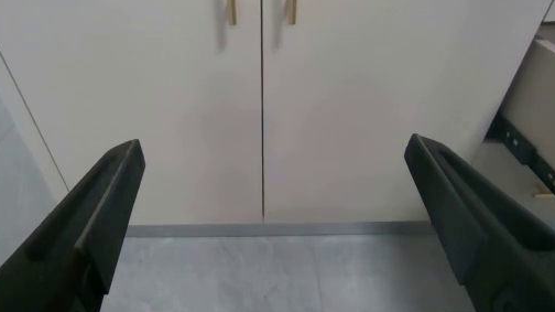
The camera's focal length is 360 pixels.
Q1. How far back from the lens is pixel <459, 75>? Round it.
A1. 0.62 m.

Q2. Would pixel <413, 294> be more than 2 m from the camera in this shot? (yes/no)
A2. No.

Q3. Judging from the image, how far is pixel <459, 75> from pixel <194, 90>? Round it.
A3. 0.44 m.

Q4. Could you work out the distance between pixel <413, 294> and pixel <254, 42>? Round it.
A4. 0.67 m.

